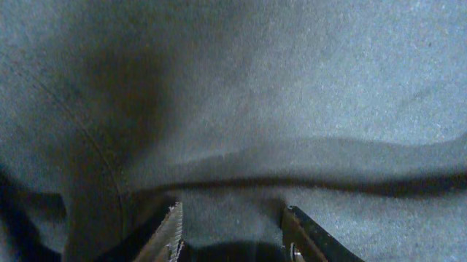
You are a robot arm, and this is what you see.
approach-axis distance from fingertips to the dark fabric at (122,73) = 1.4 centimetres
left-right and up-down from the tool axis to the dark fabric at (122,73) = 3.9 centimetres to the left and 5.4 centimetres up
